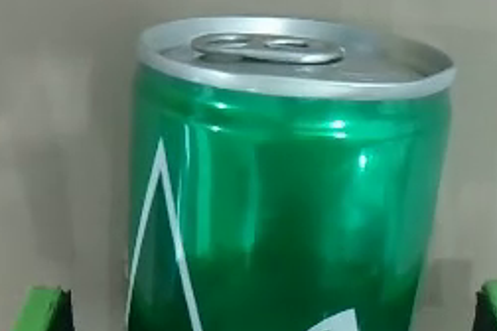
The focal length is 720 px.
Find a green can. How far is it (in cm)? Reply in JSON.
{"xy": [290, 134], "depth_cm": 9.9}
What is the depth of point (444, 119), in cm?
11.4
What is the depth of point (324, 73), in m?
0.105
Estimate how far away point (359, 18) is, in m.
0.134
